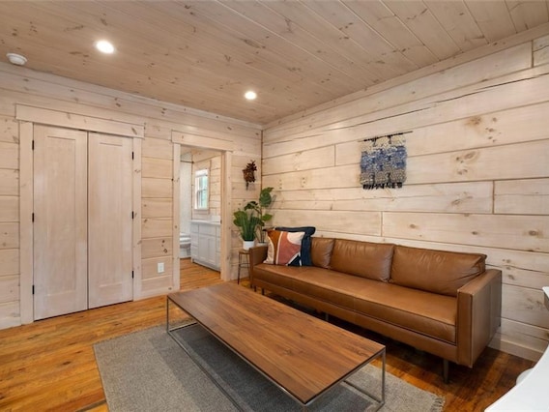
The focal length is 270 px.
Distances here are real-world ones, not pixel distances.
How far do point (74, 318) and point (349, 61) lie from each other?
378 centimetres

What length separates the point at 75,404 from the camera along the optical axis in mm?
1608

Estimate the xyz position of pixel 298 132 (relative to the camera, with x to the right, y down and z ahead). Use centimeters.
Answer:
(34, -109, 403)

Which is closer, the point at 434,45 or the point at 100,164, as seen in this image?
the point at 434,45

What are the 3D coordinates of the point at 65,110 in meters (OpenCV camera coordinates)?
(-2.24, -1.02, 2.80)

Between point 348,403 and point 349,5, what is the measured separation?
256 centimetres

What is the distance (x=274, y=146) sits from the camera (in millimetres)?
4423

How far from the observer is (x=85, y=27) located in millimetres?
1992

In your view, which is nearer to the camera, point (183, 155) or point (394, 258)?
point (394, 258)

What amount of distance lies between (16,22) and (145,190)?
6.14 ft

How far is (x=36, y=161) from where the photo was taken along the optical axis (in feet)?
8.73

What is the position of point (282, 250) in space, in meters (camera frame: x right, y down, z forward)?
(0.09, 0.56, 3.40)

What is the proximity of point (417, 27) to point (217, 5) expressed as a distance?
1495mm

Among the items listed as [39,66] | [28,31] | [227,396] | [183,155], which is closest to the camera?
[227,396]

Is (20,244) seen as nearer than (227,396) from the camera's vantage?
No

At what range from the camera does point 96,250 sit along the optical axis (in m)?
3.02

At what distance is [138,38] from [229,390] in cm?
270

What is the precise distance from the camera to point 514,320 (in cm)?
226

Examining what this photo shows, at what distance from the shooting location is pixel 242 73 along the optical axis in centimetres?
276

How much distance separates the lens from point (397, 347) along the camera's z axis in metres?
2.41

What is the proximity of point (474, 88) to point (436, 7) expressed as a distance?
0.89 metres

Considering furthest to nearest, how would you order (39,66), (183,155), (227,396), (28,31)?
(183,155) > (39,66) > (28,31) > (227,396)

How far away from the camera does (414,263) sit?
8.56ft
